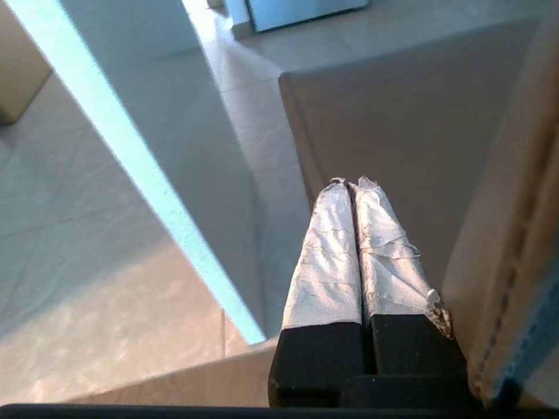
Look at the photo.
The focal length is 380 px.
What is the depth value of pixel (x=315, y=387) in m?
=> 0.067 m.
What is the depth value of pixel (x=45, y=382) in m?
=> 0.916 m.
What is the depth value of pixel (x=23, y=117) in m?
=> 1.959 m.
